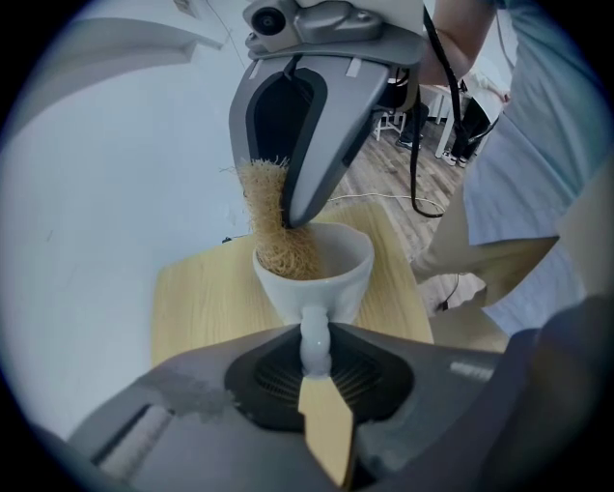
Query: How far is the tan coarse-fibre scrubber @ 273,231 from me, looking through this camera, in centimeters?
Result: about 8.7 cm
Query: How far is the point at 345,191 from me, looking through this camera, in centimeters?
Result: about 101.5 cm
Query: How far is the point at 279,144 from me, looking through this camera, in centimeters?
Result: about 8.8 cm
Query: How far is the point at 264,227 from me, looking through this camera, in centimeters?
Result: about 8.5 cm
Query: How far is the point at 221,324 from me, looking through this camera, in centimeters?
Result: about 21.5 cm
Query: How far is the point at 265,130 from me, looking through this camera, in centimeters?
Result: about 7.5 cm
